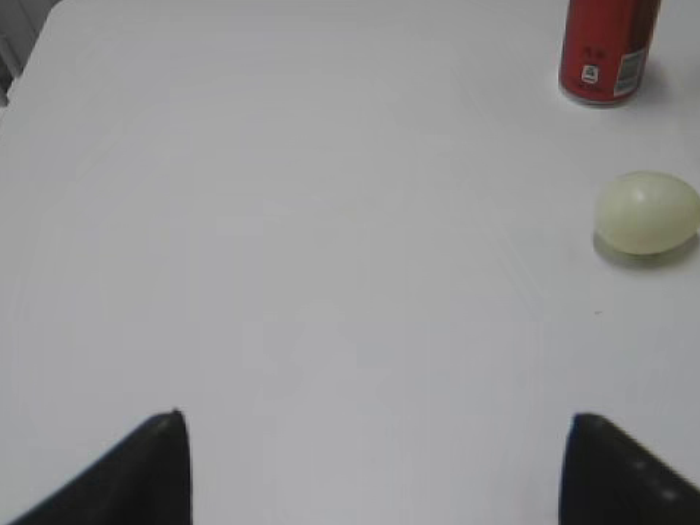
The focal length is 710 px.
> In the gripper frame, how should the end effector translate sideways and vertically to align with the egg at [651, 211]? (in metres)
The alignment correction needed for the egg at [651, 211] in the end effector's frame is 0.150m to the right and 0.028m down.
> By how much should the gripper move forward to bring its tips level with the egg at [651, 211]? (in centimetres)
27.1cm in the pointing direction.
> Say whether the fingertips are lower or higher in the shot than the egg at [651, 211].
The fingertips are lower in the shot.
